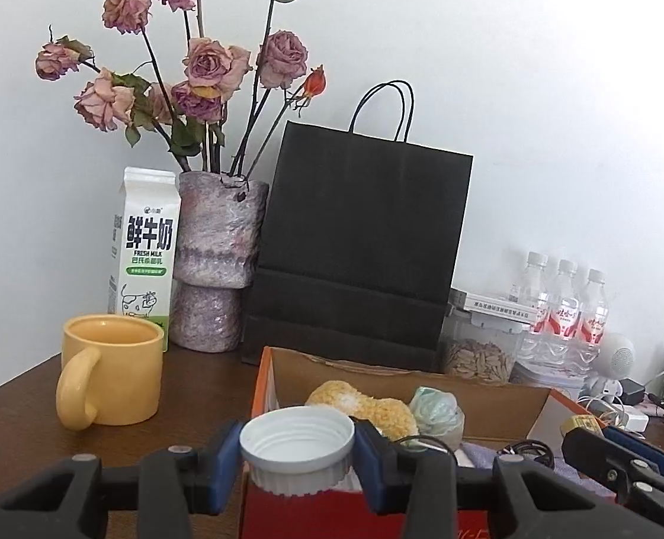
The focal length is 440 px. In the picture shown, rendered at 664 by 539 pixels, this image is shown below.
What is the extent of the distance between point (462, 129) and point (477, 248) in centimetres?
19.2

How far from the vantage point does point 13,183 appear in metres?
0.660

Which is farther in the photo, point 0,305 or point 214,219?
point 0,305

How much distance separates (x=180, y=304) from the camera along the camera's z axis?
22.90 inches

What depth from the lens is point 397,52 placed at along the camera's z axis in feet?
2.142

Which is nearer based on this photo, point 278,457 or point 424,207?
point 278,457

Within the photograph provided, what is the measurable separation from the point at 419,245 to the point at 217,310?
28.0cm

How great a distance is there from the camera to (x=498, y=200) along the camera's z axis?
2.212 ft

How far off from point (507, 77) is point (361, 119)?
270 mm

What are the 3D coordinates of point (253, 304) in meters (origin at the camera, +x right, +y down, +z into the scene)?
(-0.103, 0.045, 0.574)

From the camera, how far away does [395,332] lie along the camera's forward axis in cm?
57.4

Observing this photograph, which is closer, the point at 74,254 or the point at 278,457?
the point at 278,457

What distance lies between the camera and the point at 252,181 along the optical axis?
1.859ft

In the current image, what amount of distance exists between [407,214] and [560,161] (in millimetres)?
332

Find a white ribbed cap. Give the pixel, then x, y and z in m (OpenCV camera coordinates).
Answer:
(297,441), at (-0.010, 0.052, 0.127)

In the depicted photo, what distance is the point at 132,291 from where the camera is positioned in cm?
50.5

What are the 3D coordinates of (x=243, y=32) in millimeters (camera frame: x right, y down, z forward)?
(-137, -395, 646)

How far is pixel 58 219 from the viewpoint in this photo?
2.190ft
